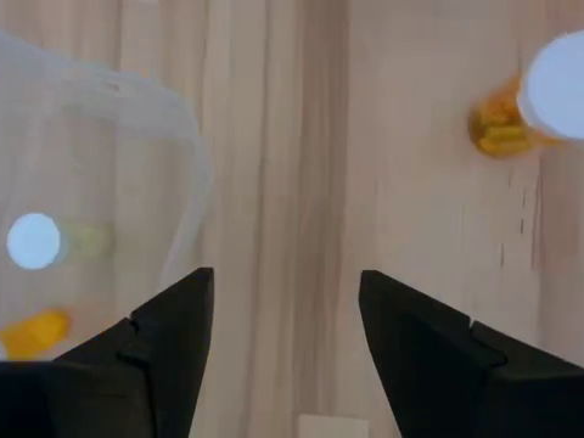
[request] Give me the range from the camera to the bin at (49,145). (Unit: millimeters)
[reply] 237
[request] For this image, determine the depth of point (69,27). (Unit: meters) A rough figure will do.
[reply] 0.24
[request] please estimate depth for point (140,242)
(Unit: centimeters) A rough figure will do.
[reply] 24
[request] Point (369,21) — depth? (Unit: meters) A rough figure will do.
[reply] 0.24
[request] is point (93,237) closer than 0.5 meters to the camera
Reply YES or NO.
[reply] YES
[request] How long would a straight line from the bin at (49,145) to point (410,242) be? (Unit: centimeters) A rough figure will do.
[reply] 23
